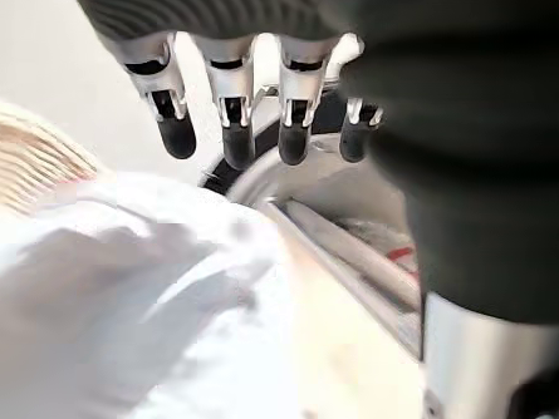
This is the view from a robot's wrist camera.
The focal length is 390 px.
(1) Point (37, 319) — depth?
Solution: 0.144 meters
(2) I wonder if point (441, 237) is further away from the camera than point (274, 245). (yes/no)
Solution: no
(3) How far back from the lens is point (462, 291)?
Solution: 0.070 meters
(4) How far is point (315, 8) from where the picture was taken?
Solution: 0.076 meters
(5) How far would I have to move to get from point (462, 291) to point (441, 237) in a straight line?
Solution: 0.010 meters
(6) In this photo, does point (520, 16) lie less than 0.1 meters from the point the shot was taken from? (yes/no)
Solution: yes
